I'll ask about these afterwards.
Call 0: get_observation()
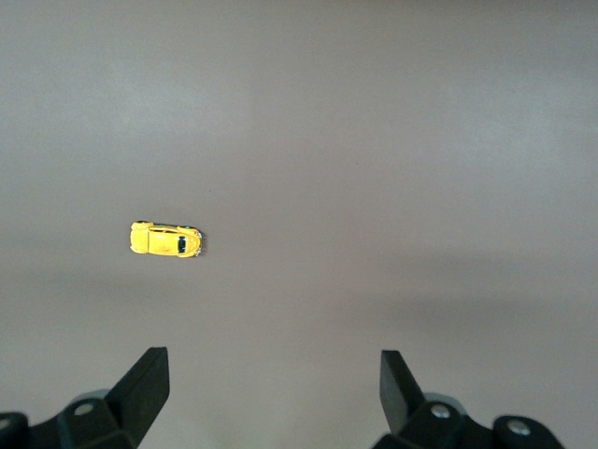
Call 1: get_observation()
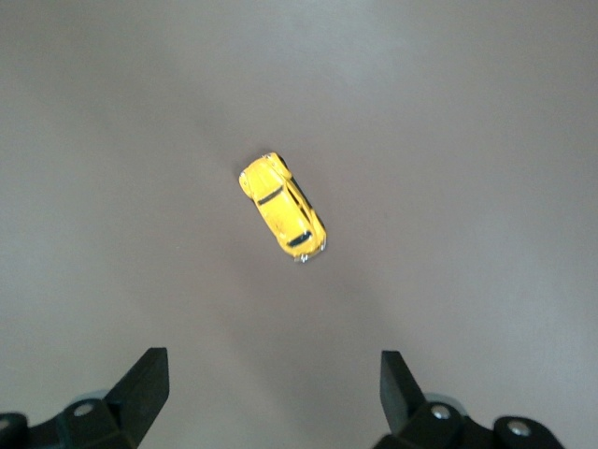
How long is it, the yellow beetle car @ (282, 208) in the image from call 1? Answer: About 107 millimeters
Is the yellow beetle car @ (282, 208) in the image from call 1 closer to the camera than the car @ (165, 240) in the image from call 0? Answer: Yep
